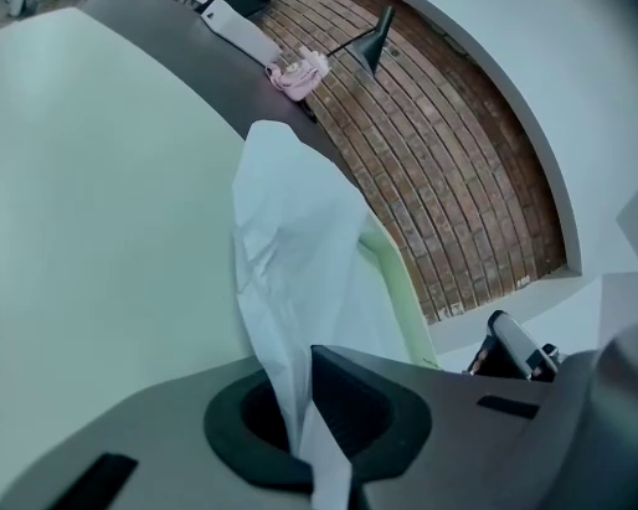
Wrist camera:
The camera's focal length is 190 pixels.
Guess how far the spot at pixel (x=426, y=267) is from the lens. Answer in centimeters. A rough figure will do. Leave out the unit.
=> 70
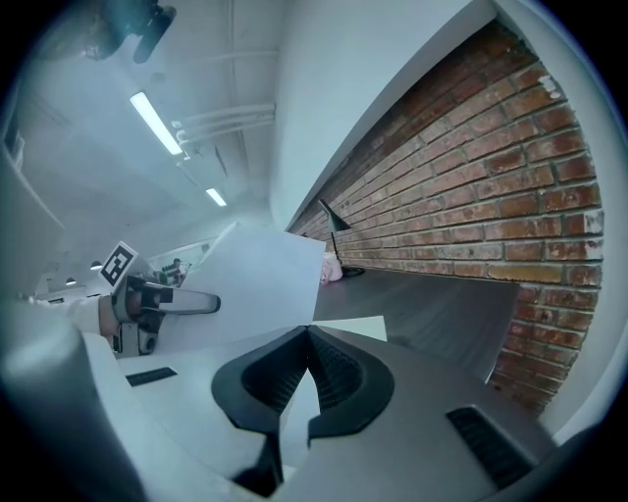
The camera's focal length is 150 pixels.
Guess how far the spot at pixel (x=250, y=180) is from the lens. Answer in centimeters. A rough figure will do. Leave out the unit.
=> 333
